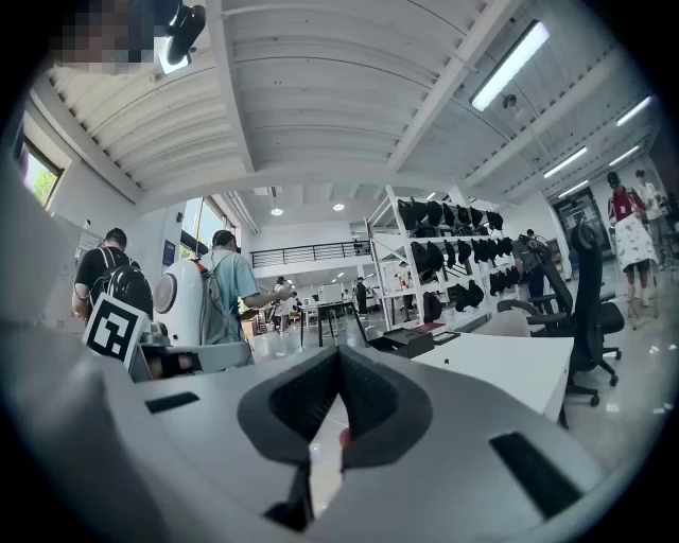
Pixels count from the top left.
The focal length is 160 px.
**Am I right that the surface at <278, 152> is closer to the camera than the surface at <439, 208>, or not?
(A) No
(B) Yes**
A

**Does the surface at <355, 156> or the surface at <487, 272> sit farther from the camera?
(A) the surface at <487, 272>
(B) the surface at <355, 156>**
B

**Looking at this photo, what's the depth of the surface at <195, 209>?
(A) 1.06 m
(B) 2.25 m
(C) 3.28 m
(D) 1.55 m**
C

